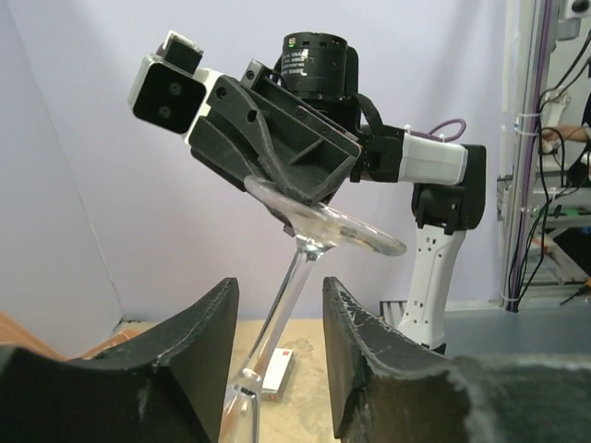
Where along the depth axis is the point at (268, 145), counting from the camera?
The point at (268, 145) sits about 190 mm away.
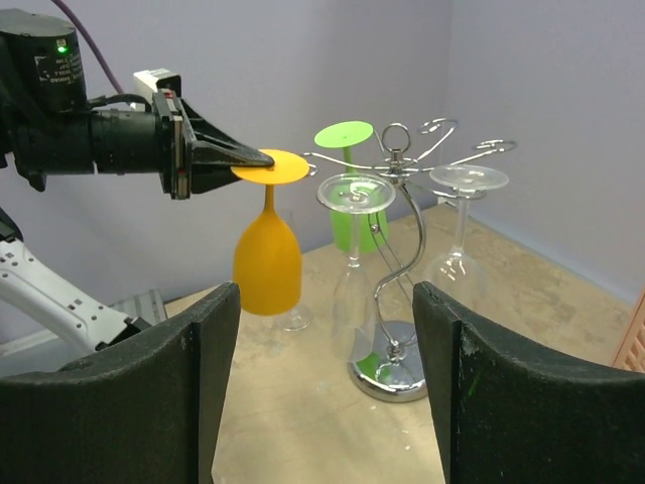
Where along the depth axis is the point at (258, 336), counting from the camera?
The point at (258, 336) sits about 690 mm away.
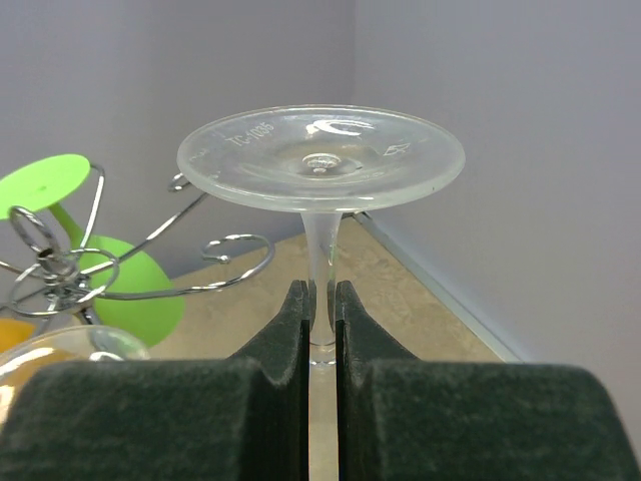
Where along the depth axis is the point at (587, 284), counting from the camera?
The point at (587, 284) sits about 421 mm away.
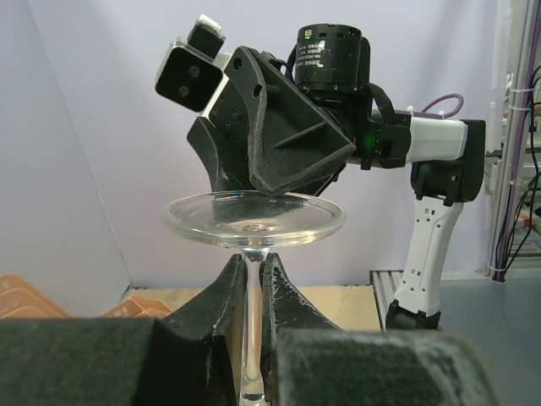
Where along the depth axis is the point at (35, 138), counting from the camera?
The point at (35, 138) sits about 733 mm away.
